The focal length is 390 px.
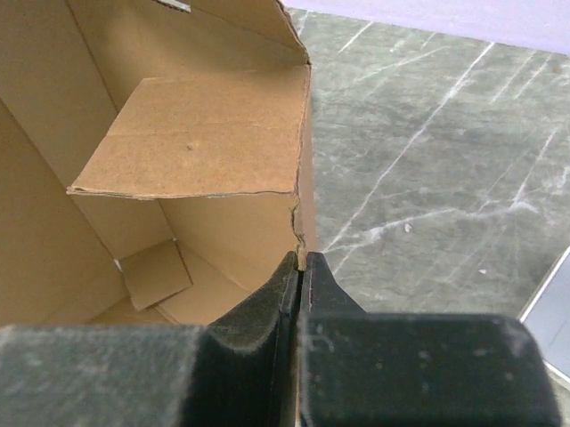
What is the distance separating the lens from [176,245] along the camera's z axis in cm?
39.0

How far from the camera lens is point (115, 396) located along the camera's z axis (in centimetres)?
3.1

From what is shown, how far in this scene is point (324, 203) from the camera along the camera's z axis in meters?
0.394

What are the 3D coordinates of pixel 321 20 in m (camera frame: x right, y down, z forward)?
(0.049, -0.256, 0.506)

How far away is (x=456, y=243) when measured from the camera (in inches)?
13.49

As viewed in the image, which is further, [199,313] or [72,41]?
[199,313]

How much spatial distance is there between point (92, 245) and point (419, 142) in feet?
1.065

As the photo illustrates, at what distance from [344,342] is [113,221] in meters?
0.346

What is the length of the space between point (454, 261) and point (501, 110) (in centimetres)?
17.7

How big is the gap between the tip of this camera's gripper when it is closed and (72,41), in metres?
0.206

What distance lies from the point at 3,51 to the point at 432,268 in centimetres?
34.2

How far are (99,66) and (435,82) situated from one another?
1.104 feet

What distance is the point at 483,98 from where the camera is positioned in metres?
0.397

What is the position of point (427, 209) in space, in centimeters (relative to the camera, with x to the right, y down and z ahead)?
(13.8, -0.4, 36.3)

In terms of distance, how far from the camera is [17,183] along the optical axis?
10.62 inches

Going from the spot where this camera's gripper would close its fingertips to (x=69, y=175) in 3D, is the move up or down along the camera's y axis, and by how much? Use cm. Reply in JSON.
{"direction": "up", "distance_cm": 4.5}

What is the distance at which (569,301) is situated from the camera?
0.920ft

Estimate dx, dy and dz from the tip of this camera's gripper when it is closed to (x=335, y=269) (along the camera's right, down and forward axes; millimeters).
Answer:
(40, 34, 213)

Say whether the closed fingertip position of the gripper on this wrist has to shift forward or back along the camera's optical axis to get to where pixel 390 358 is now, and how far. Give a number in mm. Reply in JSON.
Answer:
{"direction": "back", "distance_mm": 118}

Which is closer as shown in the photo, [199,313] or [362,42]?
[199,313]

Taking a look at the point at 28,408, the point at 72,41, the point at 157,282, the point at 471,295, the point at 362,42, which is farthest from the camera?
the point at 362,42

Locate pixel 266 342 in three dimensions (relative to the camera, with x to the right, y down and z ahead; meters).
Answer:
(-0.003, 0.021, 0.063)

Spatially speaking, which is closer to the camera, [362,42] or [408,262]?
[408,262]

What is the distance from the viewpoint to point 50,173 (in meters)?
0.286

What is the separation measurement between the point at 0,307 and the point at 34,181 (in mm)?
89

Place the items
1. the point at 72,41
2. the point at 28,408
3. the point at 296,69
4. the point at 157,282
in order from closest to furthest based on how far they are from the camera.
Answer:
the point at 28,408 → the point at 296,69 → the point at 72,41 → the point at 157,282

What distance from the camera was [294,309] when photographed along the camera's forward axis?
0.311 feet
